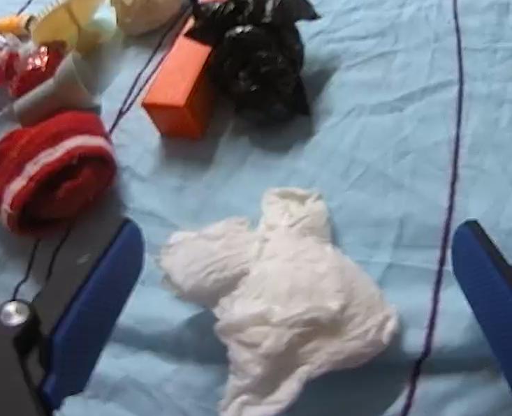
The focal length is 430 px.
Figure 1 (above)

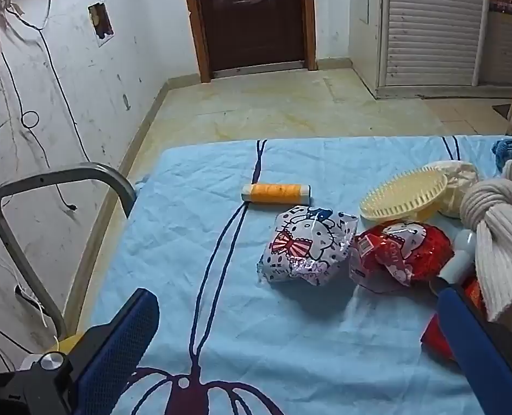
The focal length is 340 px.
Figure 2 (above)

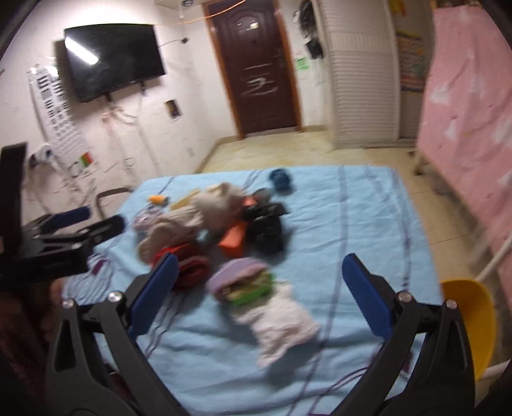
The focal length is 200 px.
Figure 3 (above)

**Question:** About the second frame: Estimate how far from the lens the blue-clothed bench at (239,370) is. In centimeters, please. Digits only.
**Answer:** 18.2

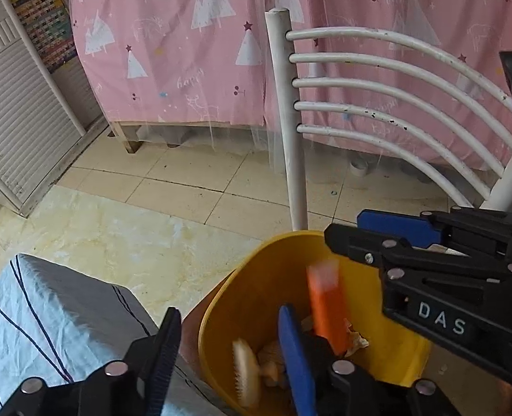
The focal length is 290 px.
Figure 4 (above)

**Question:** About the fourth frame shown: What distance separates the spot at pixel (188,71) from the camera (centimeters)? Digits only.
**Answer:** 110.1

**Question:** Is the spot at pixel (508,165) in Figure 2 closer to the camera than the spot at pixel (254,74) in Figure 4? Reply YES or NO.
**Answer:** YES.

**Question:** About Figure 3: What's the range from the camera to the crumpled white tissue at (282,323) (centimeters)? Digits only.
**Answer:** 13.2

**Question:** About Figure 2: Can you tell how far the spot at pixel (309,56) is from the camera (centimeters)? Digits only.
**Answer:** 231.3

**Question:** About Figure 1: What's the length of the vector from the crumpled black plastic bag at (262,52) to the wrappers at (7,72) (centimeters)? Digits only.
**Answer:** 17.3

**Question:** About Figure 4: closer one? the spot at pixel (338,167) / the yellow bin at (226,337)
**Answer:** yellow bin at (226,337)

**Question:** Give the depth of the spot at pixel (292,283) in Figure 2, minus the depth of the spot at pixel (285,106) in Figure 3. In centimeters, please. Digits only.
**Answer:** -207.0

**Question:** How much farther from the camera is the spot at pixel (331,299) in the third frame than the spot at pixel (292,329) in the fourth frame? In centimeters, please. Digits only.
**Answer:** 6.6

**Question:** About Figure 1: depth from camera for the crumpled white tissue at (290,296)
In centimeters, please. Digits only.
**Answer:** 12.0

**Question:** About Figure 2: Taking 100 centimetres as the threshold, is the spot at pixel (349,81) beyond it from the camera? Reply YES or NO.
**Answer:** YES.

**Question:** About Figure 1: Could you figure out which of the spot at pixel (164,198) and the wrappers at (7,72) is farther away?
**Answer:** wrappers at (7,72)

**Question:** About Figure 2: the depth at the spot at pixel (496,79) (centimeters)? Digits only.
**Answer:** 179.6

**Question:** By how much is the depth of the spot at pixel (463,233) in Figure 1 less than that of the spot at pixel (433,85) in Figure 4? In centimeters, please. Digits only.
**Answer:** 15.4

